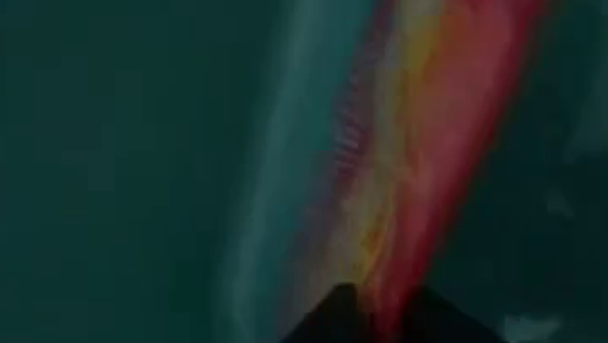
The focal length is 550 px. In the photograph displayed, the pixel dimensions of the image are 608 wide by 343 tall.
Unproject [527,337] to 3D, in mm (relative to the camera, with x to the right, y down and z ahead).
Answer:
(68, 50, 159)

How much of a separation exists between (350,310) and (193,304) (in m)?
0.120

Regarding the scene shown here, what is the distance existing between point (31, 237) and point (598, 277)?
160 millimetres

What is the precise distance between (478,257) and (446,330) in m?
0.093

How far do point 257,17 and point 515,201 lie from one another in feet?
0.338

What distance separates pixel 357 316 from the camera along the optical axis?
8.7cm

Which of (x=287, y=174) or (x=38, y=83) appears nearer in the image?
(x=38, y=83)

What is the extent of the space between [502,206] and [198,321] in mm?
114

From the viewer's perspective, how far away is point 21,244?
15.1 centimetres

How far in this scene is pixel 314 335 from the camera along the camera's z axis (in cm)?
7.8

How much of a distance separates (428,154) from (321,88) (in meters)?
0.112

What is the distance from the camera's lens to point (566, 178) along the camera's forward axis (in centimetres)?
15.5

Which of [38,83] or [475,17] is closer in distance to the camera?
[475,17]

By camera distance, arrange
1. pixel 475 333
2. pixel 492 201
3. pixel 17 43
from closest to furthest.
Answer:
pixel 475 333, pixel 17 43, pixel 492 201

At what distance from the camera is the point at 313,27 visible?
7.63 inches

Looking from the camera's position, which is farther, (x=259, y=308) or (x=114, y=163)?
(x=259, y=308)

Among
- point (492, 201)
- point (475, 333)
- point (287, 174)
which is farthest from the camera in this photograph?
point (287, 174)

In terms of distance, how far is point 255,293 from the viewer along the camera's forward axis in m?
0.203

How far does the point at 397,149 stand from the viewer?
88mm

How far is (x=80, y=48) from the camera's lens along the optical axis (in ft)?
0.494

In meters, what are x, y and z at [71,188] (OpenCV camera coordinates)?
(-0.066, 0.005, 0.159)

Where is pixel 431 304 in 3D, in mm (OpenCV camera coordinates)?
(21, 22, 89)

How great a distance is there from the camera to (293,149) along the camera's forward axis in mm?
197
